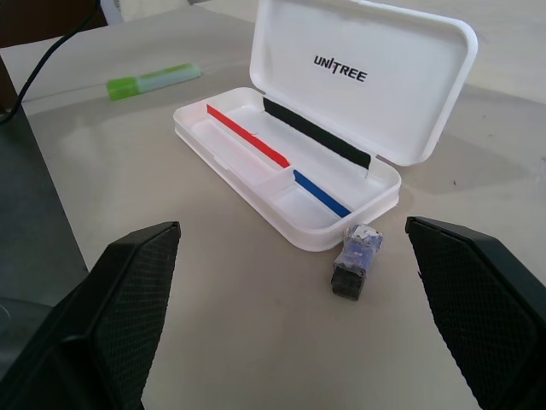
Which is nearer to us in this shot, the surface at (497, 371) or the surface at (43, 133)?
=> the surface at (497, 371)
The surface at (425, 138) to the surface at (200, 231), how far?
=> about 15 cm
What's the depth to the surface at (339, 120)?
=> about 25 cm
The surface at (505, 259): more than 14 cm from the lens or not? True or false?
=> false
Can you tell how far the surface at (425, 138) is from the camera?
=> about 20 cm
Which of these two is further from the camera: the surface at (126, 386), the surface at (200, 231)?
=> the surface at (200, 231)
